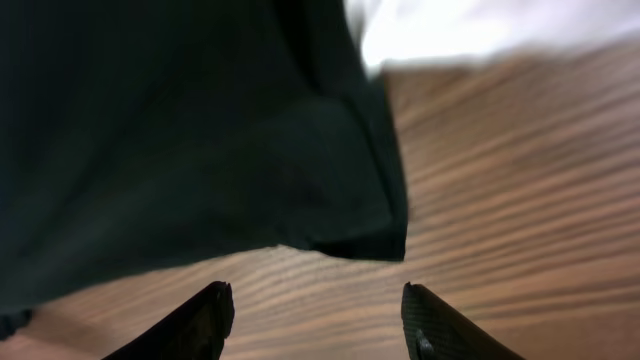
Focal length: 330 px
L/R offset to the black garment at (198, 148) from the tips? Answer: From here, 5.4 cm left.
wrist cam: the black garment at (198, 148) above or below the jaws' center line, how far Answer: Roughly 2.3 cm up.
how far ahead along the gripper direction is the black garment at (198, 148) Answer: That'd be 6.6 cm.
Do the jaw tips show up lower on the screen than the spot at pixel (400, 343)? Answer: No.
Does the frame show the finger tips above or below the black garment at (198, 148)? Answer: The finger tips appear below the black garment at (198, 148) in the frame.
